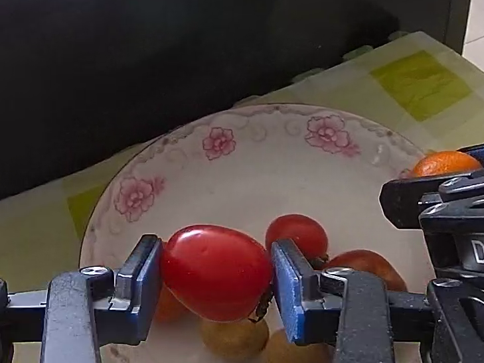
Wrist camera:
### Could you tell me the width of the red tomato at (220, 271)?
1.2 in

### Between the flowered white bowl and the orange at (445, 160), what's closest to the camera?
The orange

### Let me check the distance from the orange at (445, 160) to the flowered white bowl at (245, 166).
5.1 in

